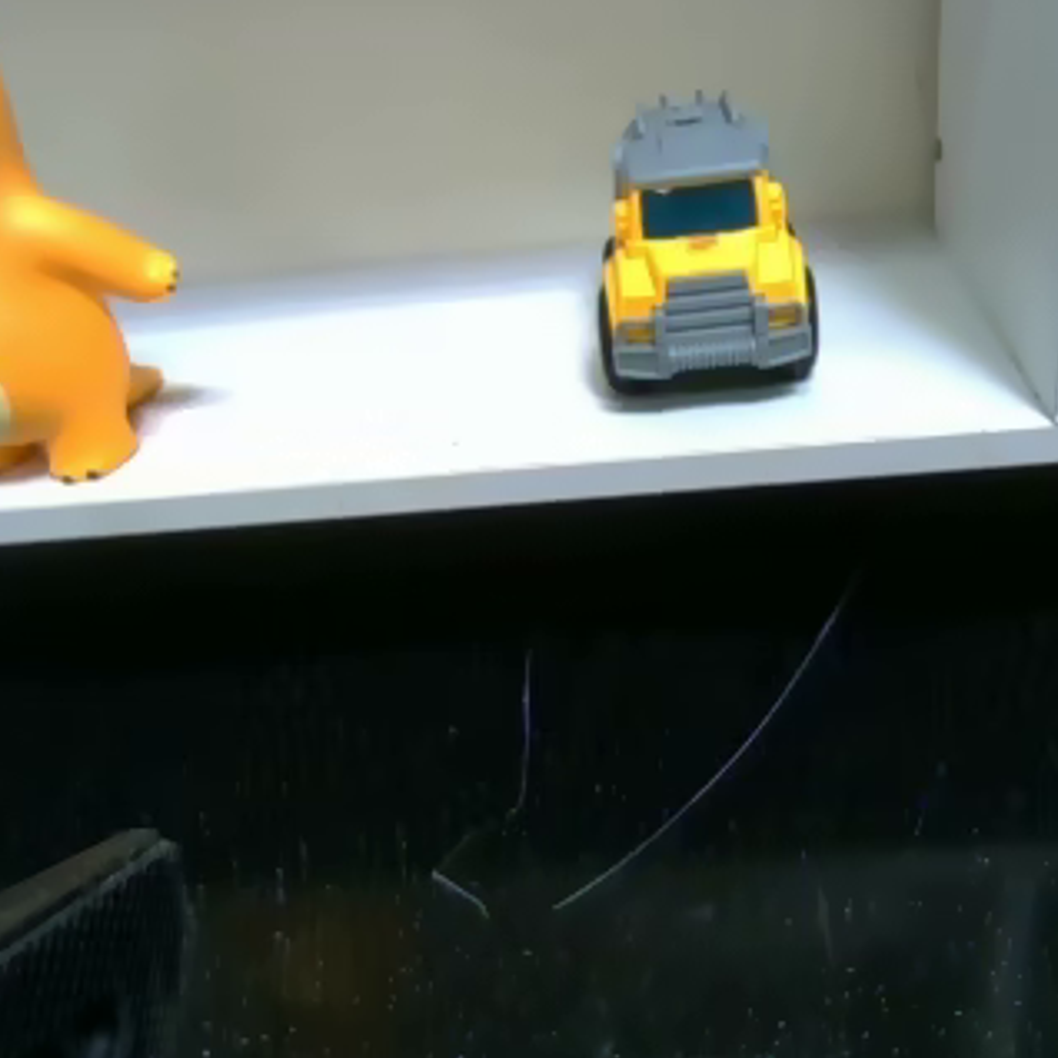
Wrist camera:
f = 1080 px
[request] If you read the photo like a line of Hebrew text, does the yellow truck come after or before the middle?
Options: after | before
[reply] before
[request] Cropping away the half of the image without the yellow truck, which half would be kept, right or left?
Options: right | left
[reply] right
